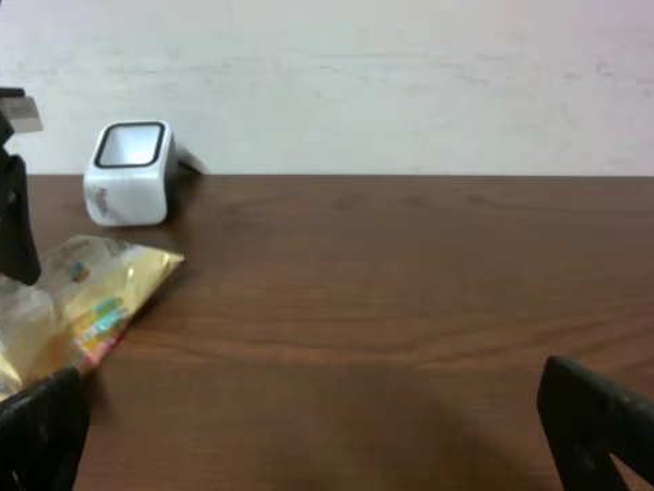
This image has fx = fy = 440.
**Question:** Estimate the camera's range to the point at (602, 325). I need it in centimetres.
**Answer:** I'd estimate 34.8 cm.

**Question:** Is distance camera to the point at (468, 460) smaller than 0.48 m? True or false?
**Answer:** True.

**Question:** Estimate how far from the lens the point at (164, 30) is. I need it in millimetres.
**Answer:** Close to 505 mm.

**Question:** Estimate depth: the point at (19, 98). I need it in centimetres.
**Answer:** 27.6 cm or so.

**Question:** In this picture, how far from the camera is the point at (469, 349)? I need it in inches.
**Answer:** Somewhere near 12.9 in.

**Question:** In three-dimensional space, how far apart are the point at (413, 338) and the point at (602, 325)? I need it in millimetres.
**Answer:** About 148 mm.

